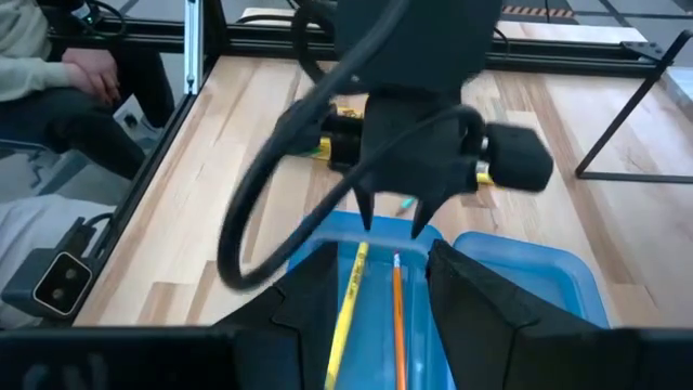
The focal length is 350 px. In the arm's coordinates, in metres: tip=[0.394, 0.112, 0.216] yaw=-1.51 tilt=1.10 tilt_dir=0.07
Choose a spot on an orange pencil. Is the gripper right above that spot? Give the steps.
Orange pencil: pixel (401, 353)
Spot straight below the gripper: below the image
Error right in the image ≈ 0.030 m
Error up in the image ≈ 0.042 m
Image right, in the arm's axes = (cos(yaw), sin(yaw)) = (cos(-1.51), sin(-1.51)) = (0.061, -0.998)
Image up, in the arm's axes = (-sin(yaw), cos(yaw)) = (0.998, 0.061)
Move = error right × image right + error up × image up = 0.030 × (0.061, -0.998) + 0.042 × (0.998, 0.061) = (0.044, -0.027) m
Target = tip + move = (0.394, 0.112) + (0.044, -0.027) = (0.438, 0.085) m
Length of the move = √(0.044² + (-0.027)²) = 0.052 m
Lined up (within 0.02 m)? 0.052 ≥ 0.02, so no
